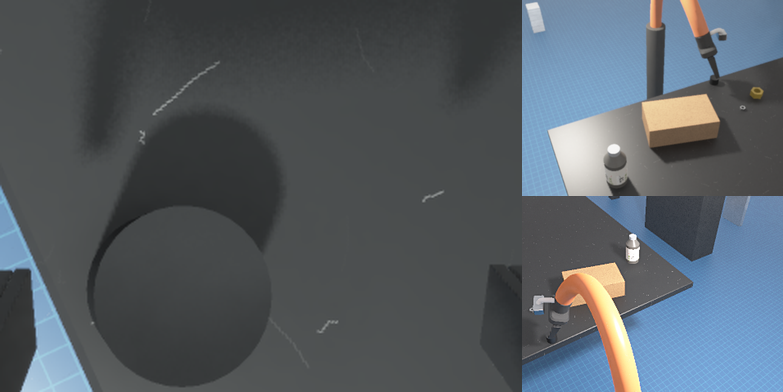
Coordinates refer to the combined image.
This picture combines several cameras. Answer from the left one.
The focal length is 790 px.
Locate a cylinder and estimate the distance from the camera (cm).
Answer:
(179, 296), 14.7 cm

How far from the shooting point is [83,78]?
0.556 feet

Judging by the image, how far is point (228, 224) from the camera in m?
0.150

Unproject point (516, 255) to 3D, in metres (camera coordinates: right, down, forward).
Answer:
(0.060, 0.014, 0.194)

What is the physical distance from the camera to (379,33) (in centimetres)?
18.9

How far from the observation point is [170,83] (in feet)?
0.573

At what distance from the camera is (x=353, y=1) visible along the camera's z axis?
18.7 centimetres

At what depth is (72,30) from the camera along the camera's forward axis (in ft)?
0.556

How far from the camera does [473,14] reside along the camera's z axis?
19.5cm

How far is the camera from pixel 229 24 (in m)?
0.179
